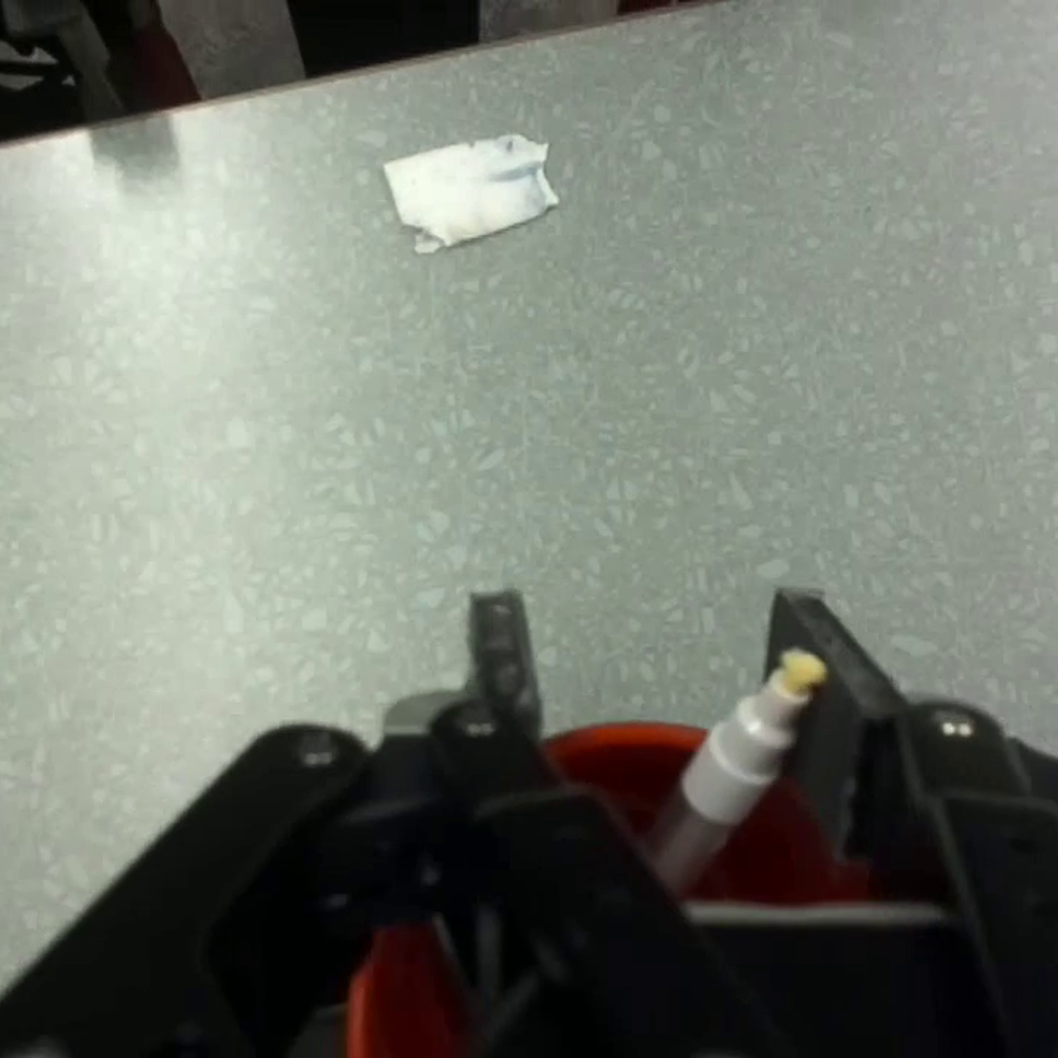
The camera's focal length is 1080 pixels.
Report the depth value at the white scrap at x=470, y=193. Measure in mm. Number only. 270
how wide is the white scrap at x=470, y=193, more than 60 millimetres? No
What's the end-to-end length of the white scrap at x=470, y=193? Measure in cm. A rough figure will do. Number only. 4
